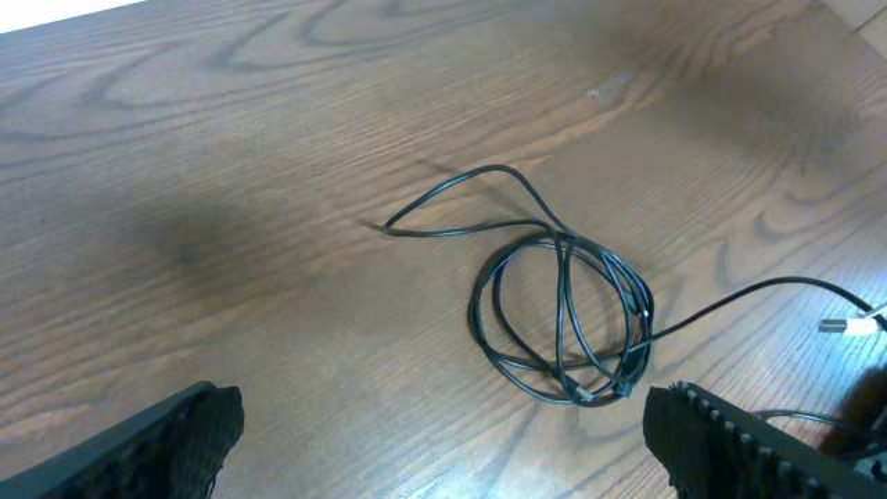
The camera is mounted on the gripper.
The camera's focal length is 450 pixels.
- What side-to-side motion aligns the claw with the paler brown board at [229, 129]?
[A] right: 20 centimeters [B] left: 20 centimeters
- B
- How much reach is still needed along the approach axis to get level with the paler brown board?
[A] 35 centimeters [B] 342 centimeters [C] 160 centimeters [D] 75 centimeters
- A
